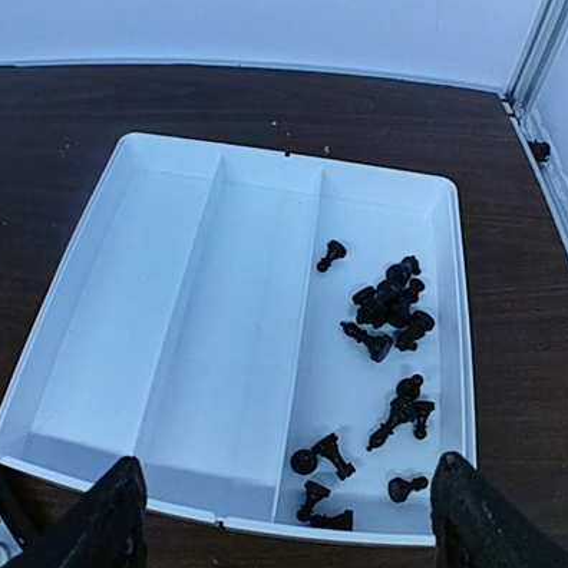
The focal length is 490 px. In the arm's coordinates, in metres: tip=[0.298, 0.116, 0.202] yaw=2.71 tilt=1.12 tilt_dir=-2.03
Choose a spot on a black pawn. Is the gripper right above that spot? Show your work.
Black pawn: at (400, 488)
Spot straight below the gripper: (273, 533)
Gap right in the image ≈ 0.074 m
Gap up in the image ≈ 0.026 m
Image right, in the arm's axes = (cos(yaw), sin(yaw)) = (cos(2.71), sin(2.71)) = (-0.908, 0.418)
Image up, in the arm's axes = (-sin(yaw), cos(yaw)) = (-0.418, -0.908)
Move = gap right · image right + gap up · image up = 0.074 · (-0.908, 0.418) + 0.026 · (-0.418, -0.908) = (-0.078, 0.007) m
New position = tip + move = (0.298, 0.116) + (-0.078, 0.007) = (0.220, 0.123) m
Distance to move = √((-0.078)² + 0.007²) = 0.078 m
Lined up (within 0.02 m)? 0.078 ≥ 0.02, so no
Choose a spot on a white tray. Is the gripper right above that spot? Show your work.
White tray: at (187, 347)
Spot straight below the gripper: (273, 533)
Gap right in the image ≈ -0.057 m
Gap up in the image ≈ 0.120 m
Image right, in the arm's axes = (cos(yaw), sin(yaw)) = (cos(2.71), sin(2.71)) = (-0.908, 0.418)
Image up, in the arm's axes = (-sin(yaw), cos(yaw)) = (-0.418, -0.908)
Move = gap right · image right + gap up · image up = -0.057 · (-0.908, 0.418) + 0.120 · (-0.418, -0.908) = (0.002, -0.133) m
New position = tip + move = (0.298, 0.116) + (0.002, -0.133) = (0.300, -0.017) m
Distance to move = √(0.002² + (-0.133)²) = 0.133 m
Lined up (within 0.02 m)? 0.133 ≥ 0.02, so no
